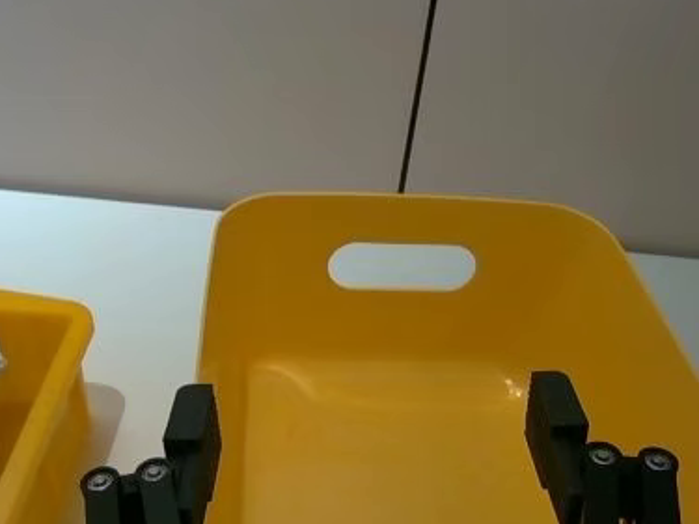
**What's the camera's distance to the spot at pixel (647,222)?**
56.5 cm.

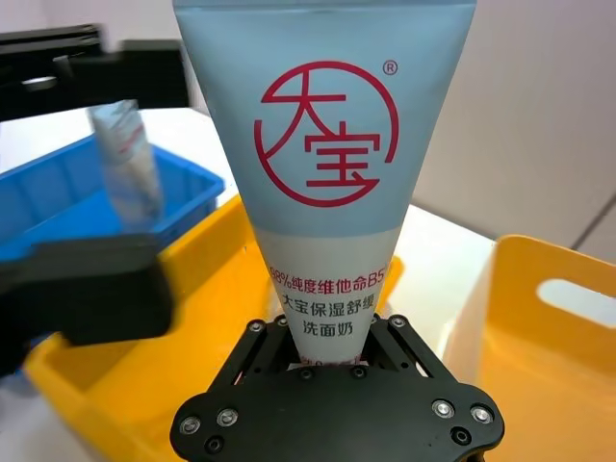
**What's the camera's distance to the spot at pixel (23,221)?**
38.5 cm.

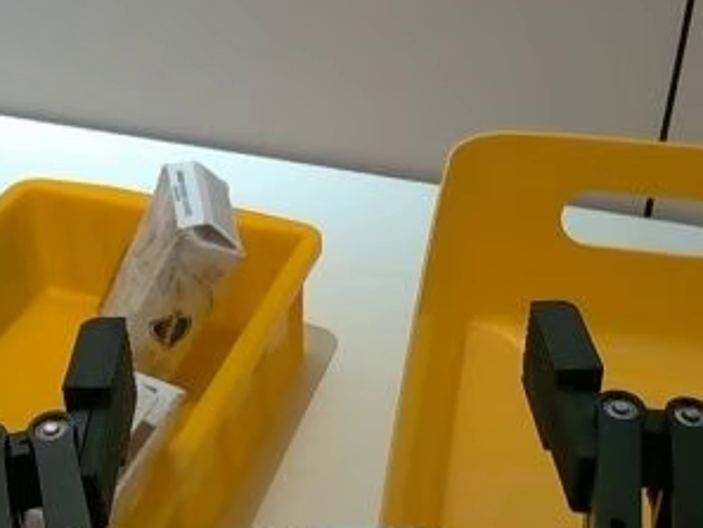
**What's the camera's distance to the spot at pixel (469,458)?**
45.2 cm.

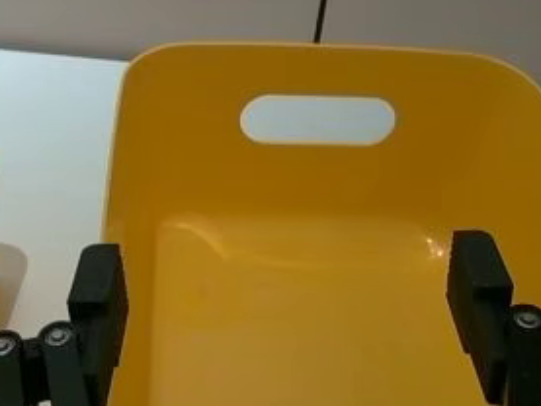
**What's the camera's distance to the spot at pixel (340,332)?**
40.8 cm.

